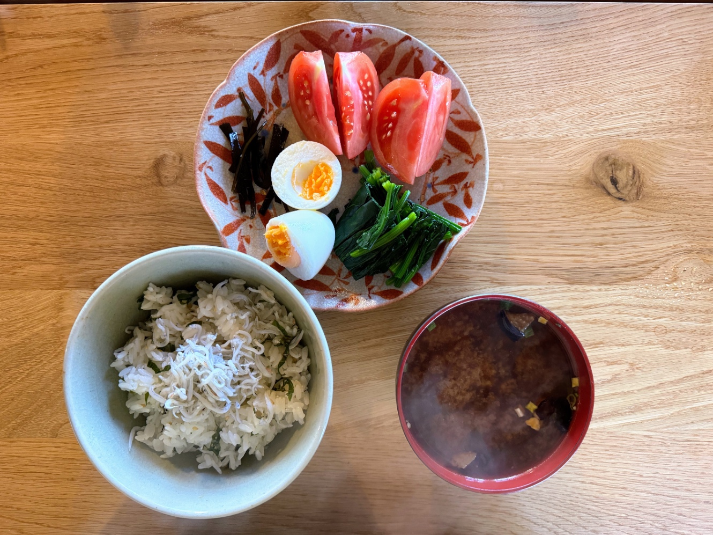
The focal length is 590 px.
distance from camera to the decorated ceramic plate:
15 inches.
estimated depth of the white ceramic bowl near (117, 423):
12 inches.
straight-line distance the tomato wedge near (410, 123) to the halved boiled egg near (301, 241):
4 inches.
3D distance between the point at (86, 0) and the decorated ceramic plate near (271, 95):
6 inches.
the red lacquer soup bowl near (522, 467) depth:
14 inches.
depth reading for the point at (47, 213):
15 inches.
the white ceramic bowl near (117, 423) ↔ the red lacquer soup bowl near (522, 467) distance:
9 inches.
